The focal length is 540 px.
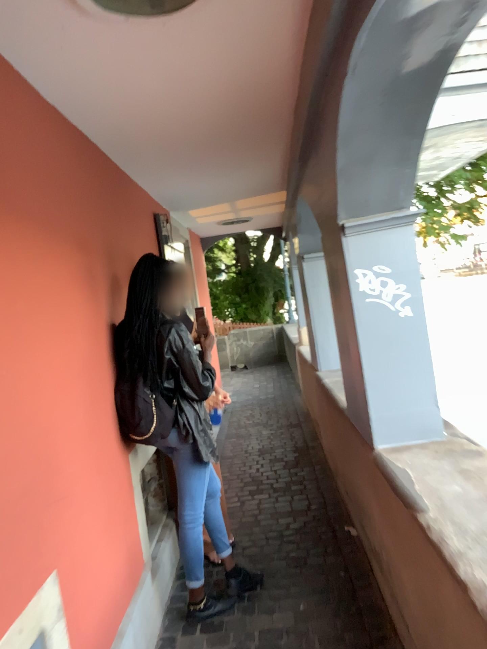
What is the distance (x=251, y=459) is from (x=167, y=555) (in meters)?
1.87

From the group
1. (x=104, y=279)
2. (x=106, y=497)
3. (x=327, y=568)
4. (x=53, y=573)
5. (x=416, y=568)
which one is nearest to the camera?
(x=53, y=573)

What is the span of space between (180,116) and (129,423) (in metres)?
1.29

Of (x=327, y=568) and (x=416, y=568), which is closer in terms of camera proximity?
(x=416, y=568)

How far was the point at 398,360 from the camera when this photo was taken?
216cm

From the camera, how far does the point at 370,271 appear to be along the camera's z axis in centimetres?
213

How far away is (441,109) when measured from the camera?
2.76 m

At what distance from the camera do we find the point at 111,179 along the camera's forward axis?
8.92 feet

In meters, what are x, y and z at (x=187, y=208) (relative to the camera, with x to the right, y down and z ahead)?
(-0.46, -0.93, 4.62)

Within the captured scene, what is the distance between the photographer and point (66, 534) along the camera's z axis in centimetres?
157

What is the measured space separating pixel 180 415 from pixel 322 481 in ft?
6.40

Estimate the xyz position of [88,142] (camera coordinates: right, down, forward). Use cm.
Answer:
(-68, -78, 241)

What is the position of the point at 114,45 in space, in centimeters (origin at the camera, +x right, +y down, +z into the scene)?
(-38, -81, 162)

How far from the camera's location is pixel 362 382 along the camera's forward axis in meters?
2.15

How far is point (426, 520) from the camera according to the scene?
156 centimetres

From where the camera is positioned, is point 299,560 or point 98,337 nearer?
point 98,337

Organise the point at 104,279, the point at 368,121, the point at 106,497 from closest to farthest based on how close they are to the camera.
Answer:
the point at 368,121, the point at 106,497, the point at 104,279

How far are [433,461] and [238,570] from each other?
1326 millimetres

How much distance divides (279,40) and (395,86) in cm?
44

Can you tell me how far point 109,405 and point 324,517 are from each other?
5.71 ft

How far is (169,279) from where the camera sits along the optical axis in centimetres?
245

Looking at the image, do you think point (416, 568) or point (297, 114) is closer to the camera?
point (416, 568)

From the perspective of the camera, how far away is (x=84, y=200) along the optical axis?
2184mm
